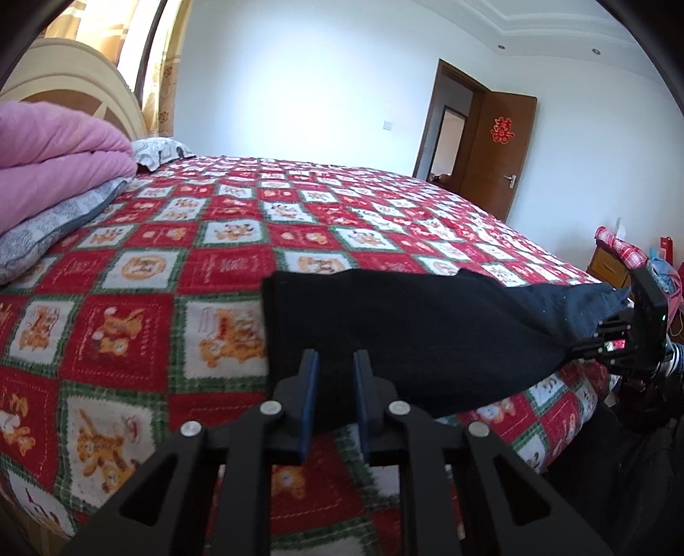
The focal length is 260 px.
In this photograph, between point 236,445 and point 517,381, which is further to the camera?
point 517,381

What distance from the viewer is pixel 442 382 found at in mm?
162

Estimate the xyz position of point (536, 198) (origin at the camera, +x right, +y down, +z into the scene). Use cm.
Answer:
(206.8, -96.1, 196.1)

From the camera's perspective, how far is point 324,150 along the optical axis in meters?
2.166

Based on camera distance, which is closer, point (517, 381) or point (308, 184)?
point (517, 381)

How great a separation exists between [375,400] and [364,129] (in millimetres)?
2624

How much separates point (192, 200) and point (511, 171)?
9.721 feet

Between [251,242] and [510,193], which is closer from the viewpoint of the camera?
[251,242]

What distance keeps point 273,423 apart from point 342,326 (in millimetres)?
111

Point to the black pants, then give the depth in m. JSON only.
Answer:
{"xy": [411, 329], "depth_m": 0.192}

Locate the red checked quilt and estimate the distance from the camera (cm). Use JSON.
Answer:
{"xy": [180, 265], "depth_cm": 23.0}

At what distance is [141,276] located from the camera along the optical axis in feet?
0.656

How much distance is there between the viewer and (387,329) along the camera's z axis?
186mm

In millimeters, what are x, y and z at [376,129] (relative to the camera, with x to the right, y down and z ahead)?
(415, -1587, 2179)

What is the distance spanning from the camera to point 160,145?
0.726 m

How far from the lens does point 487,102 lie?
6.974ft

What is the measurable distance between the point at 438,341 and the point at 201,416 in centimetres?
17.5

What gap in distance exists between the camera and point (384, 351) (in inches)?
6.75

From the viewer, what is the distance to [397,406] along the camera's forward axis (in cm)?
7.5
